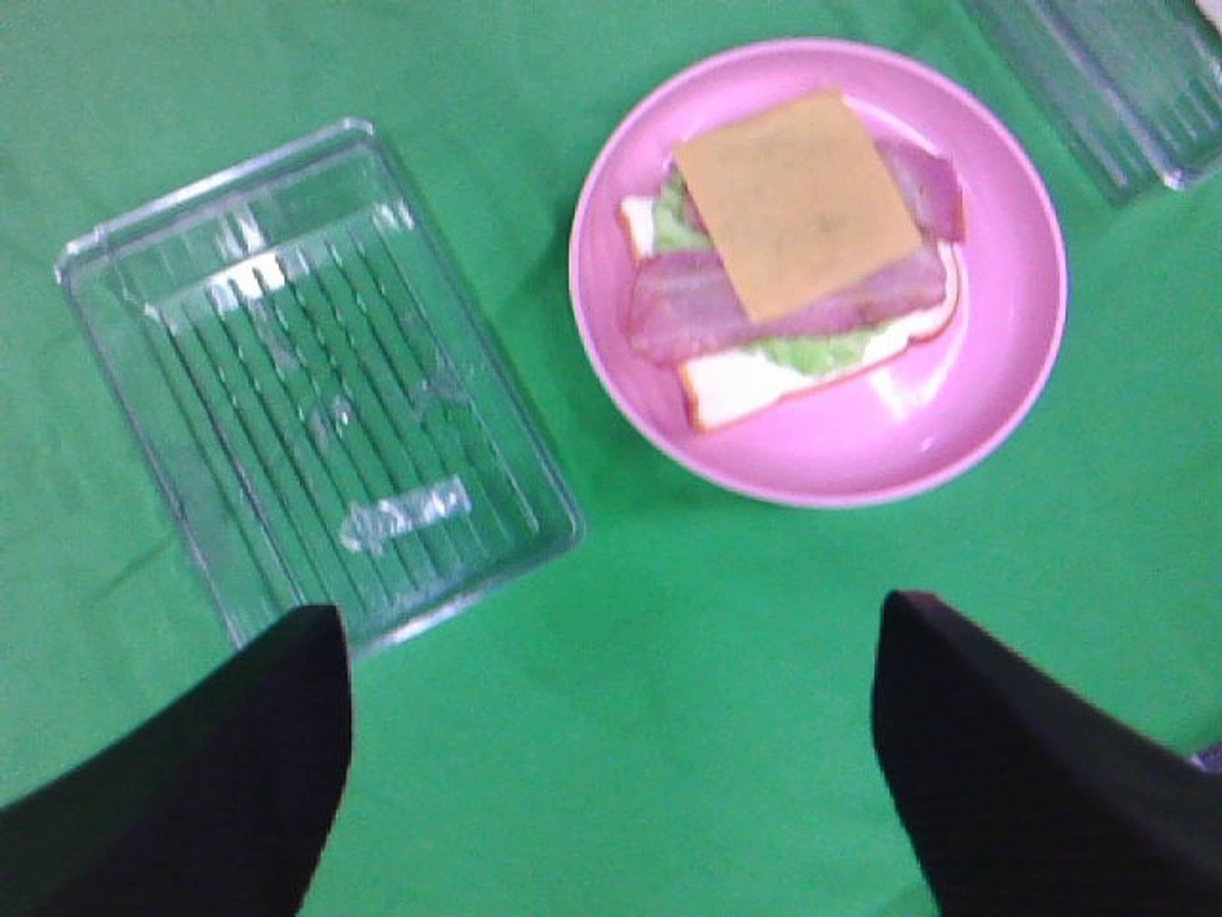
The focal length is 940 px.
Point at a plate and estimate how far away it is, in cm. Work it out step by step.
Position in the image: (892, 430)
Edges: (569, 273), (1066, 273)
Size in pixels = 1066 - 569 = 497 px
True size: about 21.0 cm
Distance = focal length * true size / size in pixels = 940 * 21.0 / 497 = 39.7 cm
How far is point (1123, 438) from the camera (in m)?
0.42
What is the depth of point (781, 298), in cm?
39.2
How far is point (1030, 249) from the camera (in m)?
0.41
